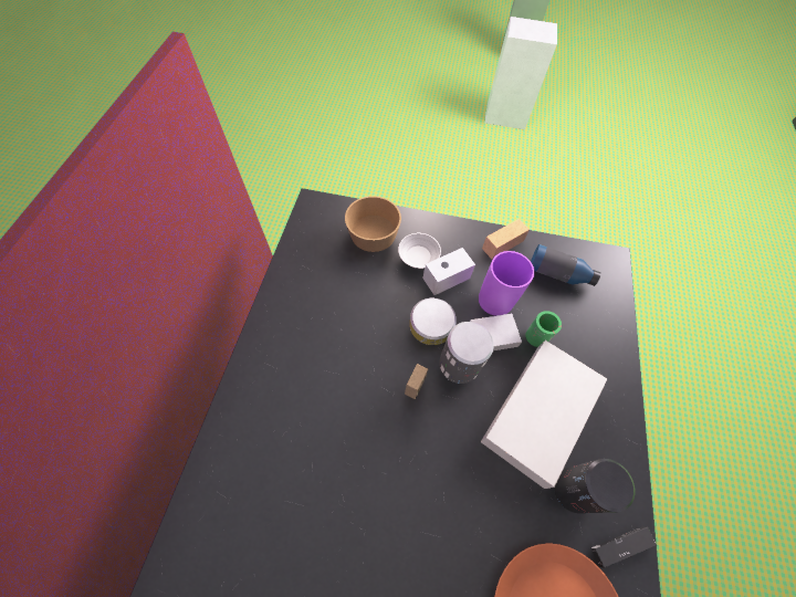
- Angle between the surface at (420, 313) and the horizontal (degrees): 1 deg
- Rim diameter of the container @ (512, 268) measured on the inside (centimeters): 7.1 cm
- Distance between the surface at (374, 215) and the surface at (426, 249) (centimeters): 14.2 cm
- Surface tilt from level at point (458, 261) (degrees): 0 deg
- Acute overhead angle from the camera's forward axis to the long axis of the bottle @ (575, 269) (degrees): 72 deg
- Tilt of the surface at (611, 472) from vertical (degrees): 90 deg
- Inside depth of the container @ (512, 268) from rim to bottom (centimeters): 10.9 cm
